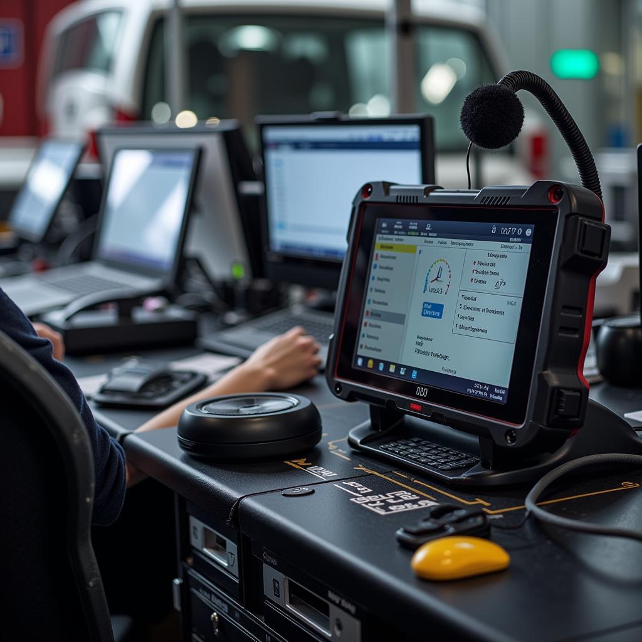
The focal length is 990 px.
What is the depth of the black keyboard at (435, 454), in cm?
110.1
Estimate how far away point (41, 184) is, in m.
3.234
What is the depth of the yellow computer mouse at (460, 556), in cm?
80.0
